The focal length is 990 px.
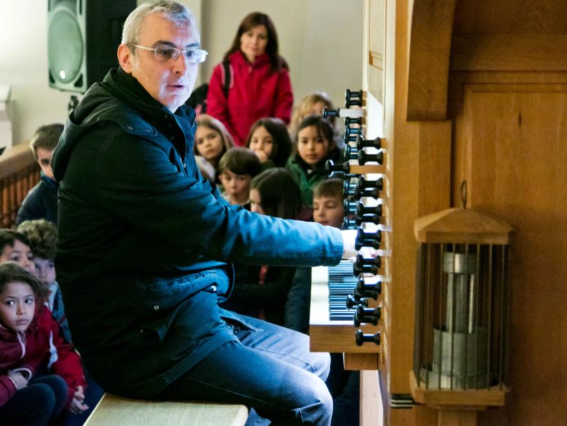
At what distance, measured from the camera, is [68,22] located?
260 inches

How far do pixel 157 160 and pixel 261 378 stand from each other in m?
0.53

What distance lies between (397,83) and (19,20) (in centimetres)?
630

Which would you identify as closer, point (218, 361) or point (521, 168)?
point (521, 168)

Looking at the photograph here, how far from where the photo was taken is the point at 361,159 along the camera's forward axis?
203cm

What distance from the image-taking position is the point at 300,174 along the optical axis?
4.83m

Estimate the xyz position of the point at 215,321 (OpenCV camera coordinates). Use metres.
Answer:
(-0.16, 0.25, 2.27)

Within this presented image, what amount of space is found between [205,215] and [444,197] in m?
0.59

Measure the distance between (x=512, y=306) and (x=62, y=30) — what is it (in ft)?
17.9

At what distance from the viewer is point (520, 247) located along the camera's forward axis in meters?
1.73

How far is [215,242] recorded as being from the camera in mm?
2147

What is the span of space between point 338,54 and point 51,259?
4.42 m

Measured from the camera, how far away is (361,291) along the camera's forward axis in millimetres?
2082

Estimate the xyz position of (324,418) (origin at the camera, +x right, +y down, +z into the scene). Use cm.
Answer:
(9, 47, 226)

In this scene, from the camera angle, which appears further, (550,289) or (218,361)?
(218,361)

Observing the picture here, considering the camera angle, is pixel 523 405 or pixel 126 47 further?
pixel 126 47

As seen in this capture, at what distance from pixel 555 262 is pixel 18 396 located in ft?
6.45

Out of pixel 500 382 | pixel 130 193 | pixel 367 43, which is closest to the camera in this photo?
pixel 500 382

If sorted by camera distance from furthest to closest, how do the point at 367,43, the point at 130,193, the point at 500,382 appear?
the point at 367,43, the point at 130,193, the point at 500,382

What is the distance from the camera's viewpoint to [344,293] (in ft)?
8.20

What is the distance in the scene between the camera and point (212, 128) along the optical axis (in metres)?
5.53

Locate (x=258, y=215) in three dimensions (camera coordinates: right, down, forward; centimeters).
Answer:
(-6, 0, 222)

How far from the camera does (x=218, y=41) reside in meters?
7.79
